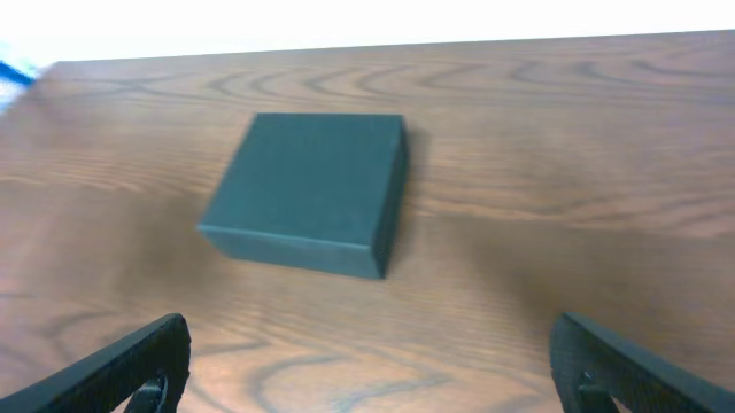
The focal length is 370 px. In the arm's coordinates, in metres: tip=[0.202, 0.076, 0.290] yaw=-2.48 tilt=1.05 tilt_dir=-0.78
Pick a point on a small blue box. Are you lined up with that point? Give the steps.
Small blue box: at (302, 212)
Spot straight below the gripper: below the image
Error right in the image ≈ -0.113 m
Error up in the image ≈ 0.189 m
Image right, in the arm's axes = (cos(yaw), sin(yaw)) = (cos(-2.48), sin(-2.48)) = (-0.789, -0.614)
Image up, in the arm's axes = (-sin(yaw), cos(yaw)) = (0.614, -0.789)
Move = error right * image right + error up * image up = -0.113 * (-0.789, -0.614) + 0.189 * (0.614, -0.789) = (0.205, -0.080) m
New position = tip + move = (0.202, 0.076) + (0.205, -0.080) = (0.407, -0.004) m
Distance to move = sqrt(0.205^2 + (-0.080)^2) = 0.220 m
Lined up (within 0.02 m)? 0.220 >= 0.02, so no
